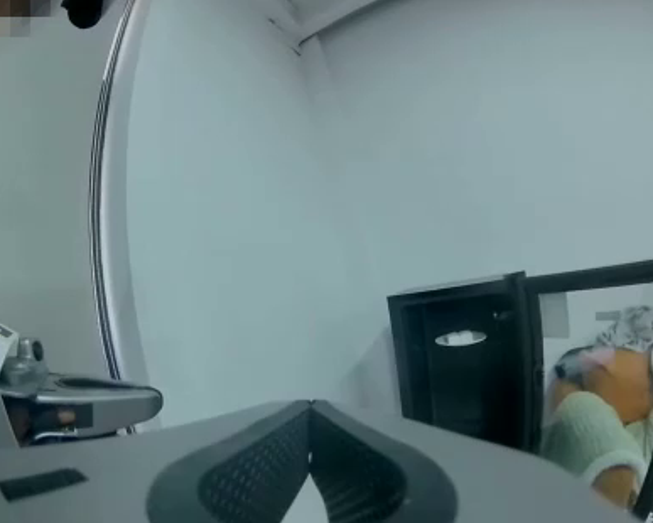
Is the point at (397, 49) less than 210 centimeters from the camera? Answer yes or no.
yes

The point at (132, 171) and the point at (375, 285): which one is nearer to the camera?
the point at (132, 171)

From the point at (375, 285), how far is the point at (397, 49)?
approx. 132.9 centimeters

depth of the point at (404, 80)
approx. 119.0 centimeters

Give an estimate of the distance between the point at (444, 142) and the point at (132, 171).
approx. 122.2 centimeters

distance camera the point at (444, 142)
approx. 109.8 centimeters

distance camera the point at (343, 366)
approx. 109.5 centimeters

